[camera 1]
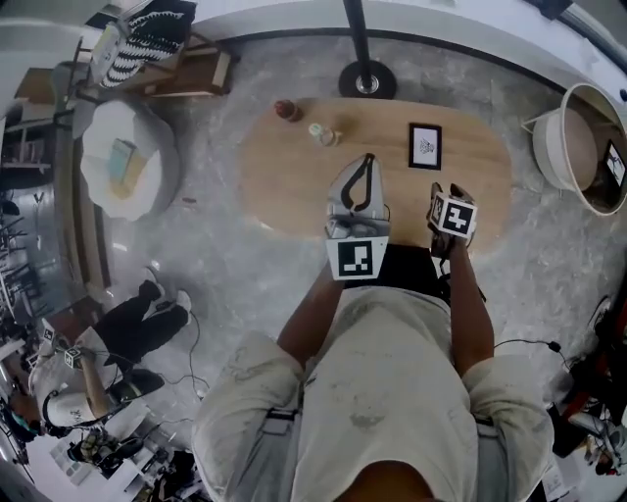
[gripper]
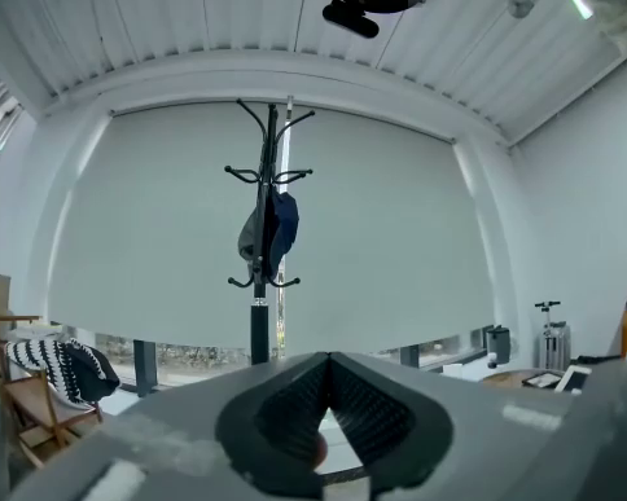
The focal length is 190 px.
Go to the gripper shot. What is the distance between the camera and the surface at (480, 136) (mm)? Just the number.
1499
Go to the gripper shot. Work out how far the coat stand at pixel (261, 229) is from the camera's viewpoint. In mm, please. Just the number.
560
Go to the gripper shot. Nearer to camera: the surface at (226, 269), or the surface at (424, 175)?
surface at (226, 269)
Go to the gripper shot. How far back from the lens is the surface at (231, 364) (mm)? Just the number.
1050
